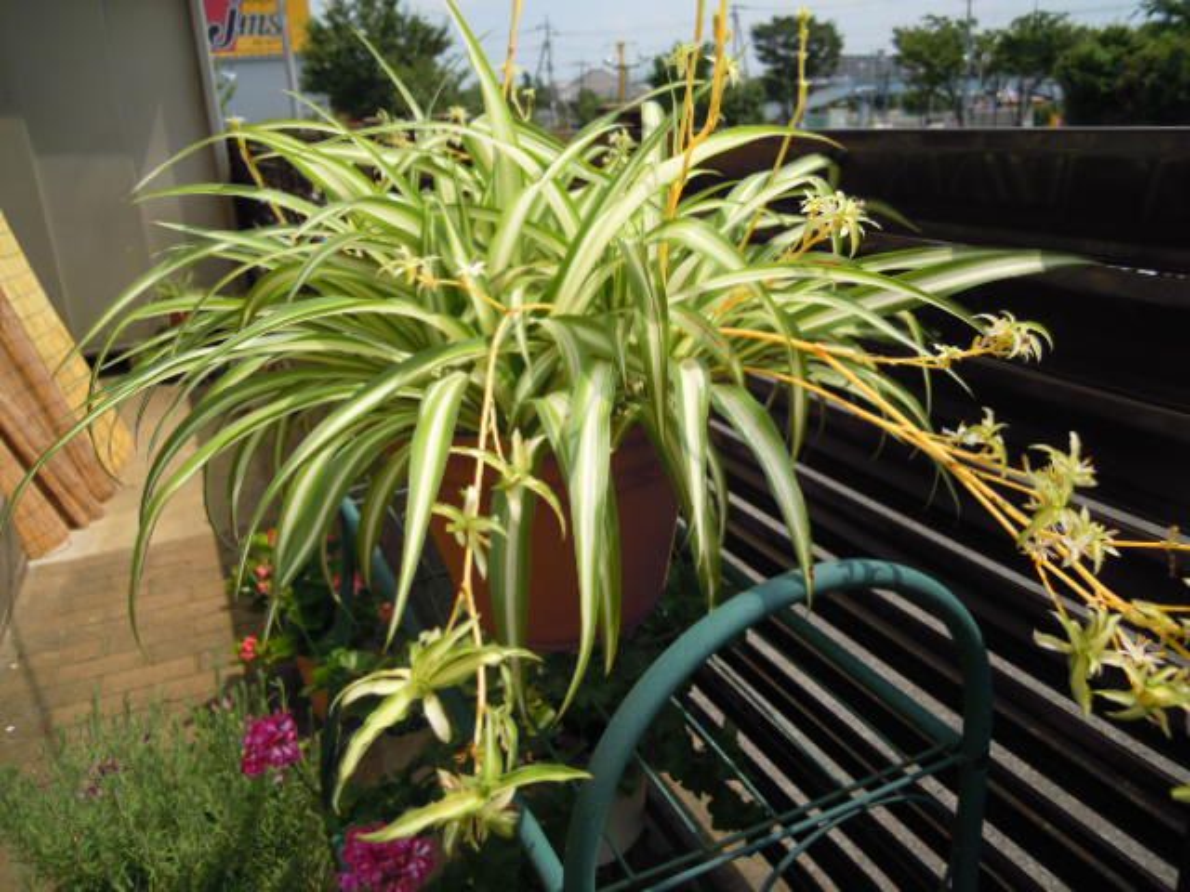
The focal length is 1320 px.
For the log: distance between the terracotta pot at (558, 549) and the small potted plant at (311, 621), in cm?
About 101.7 centimetres, straight-line.
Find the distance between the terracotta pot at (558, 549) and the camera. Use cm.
I'd estimate 113.3 centimetres.
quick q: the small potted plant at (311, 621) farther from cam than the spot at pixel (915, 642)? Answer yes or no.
yes
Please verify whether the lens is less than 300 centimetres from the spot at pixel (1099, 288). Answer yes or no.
yes
